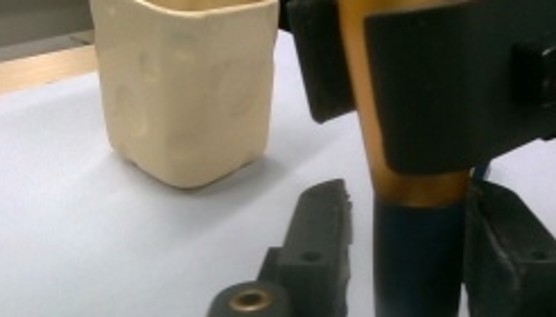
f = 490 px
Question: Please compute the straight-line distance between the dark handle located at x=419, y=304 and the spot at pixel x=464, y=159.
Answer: 1.2 in

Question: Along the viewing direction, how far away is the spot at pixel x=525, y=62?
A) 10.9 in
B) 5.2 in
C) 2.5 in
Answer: C

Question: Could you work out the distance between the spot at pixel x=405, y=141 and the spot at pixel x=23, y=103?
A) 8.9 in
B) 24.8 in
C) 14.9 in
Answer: C

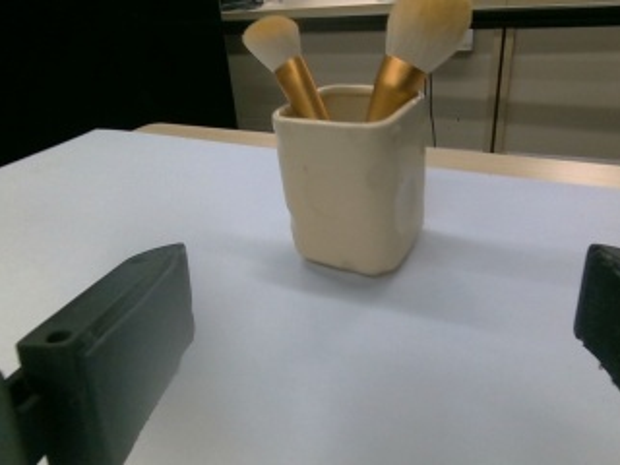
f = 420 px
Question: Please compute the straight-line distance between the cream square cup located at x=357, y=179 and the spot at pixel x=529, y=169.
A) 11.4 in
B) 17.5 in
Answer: A

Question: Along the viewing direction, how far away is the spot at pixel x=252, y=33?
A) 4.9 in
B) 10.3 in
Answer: B

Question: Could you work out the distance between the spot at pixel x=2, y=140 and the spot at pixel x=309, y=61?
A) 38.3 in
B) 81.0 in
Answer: A

